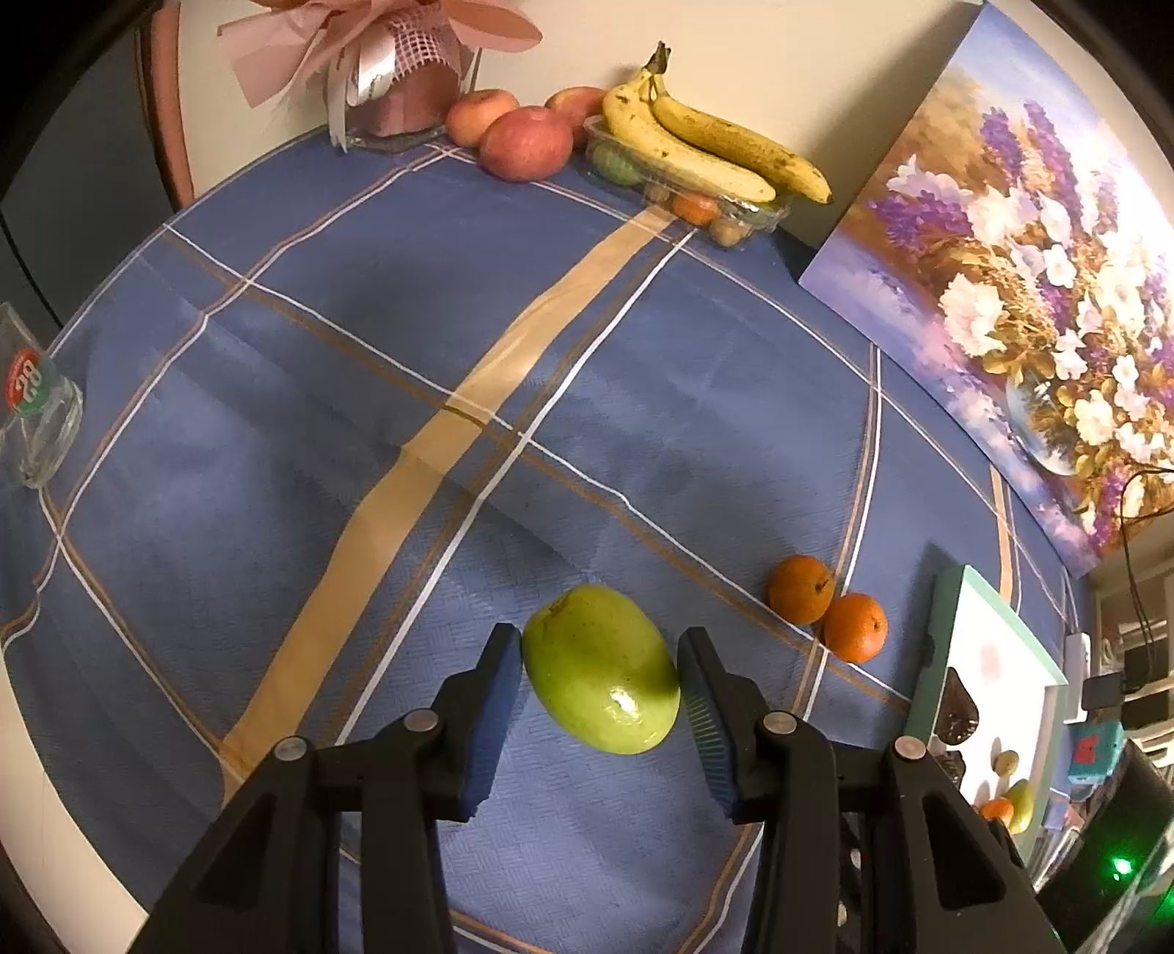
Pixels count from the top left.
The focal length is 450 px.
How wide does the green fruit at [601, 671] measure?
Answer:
Maybe 0.035 meters.
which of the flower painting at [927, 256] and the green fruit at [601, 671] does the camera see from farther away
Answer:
The flower painting, it's more distant.
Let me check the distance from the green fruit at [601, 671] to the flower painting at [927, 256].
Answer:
Around 0.408 meters.
